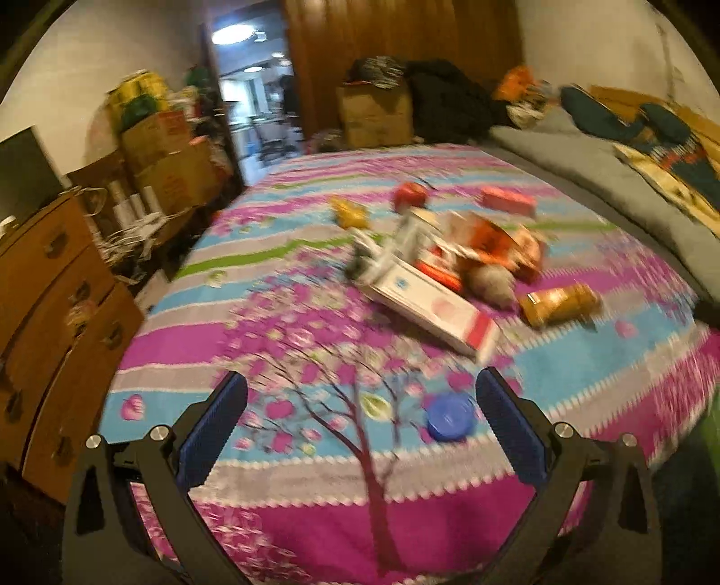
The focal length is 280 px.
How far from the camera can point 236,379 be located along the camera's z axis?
97 millimetres

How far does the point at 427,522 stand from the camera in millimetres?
131

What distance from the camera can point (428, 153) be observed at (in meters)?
1.036

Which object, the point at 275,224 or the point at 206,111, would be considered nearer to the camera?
the point at 275,224

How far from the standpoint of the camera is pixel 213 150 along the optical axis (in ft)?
4.838

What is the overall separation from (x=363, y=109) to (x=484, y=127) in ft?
2.599

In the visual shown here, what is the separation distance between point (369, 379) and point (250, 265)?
0.982 feet

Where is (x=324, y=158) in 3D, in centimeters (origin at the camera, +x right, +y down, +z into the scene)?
(-16.8, -61.0, 110.0)

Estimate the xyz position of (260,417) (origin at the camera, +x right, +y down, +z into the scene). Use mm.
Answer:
(-89, 105, 213)

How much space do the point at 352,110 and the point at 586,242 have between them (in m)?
1.539

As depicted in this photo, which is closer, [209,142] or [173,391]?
[173,391]

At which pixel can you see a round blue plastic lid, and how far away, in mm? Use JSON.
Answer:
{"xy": [450, 416], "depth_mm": 185}

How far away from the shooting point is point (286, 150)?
13.033 feet

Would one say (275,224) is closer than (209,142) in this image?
Yes

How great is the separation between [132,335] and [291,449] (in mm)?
928

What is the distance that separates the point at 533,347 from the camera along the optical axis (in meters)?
0.234

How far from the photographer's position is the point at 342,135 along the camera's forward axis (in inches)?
61.97

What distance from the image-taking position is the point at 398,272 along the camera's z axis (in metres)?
0.284
